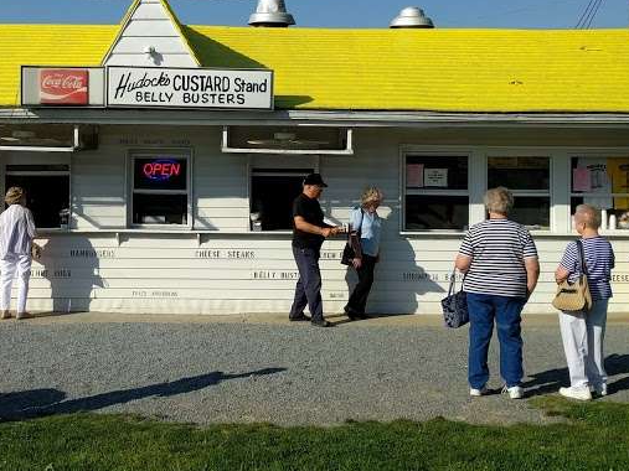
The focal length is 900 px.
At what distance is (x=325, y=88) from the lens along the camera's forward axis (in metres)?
12.5

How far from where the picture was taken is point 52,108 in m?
11.2

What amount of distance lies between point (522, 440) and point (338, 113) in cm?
618

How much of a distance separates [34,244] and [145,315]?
1.74 m

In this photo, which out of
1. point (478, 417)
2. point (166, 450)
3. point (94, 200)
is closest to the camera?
point (166, 450)

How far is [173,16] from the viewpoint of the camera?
11677 millimetres

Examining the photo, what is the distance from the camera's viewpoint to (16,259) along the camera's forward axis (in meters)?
11.4

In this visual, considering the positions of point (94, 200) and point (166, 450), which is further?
point (94, 200)

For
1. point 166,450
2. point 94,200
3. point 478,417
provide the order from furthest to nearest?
point 94,200 > point 478,417 > point 166,450

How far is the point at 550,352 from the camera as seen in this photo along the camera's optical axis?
32.7 ft

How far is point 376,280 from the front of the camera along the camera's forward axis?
12.4m

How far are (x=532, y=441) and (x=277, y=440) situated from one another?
175 centimetres

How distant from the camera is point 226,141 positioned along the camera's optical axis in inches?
461

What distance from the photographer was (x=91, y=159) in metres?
12.0

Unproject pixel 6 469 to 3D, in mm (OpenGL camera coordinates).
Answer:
(-1877, -1421, -5506)

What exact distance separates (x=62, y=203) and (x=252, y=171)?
265cm

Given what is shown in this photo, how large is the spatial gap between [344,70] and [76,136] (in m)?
4.12

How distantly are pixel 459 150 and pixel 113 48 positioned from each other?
16.1 feet

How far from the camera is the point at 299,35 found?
14.4 m

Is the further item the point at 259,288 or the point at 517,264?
the point at 259,288

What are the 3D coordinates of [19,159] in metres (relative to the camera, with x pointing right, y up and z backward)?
(-4.00, 1.03, -11.95)

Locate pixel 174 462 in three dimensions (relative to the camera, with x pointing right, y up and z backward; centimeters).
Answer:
(-88, -142, -573)

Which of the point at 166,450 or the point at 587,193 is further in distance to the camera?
the point at 587,193
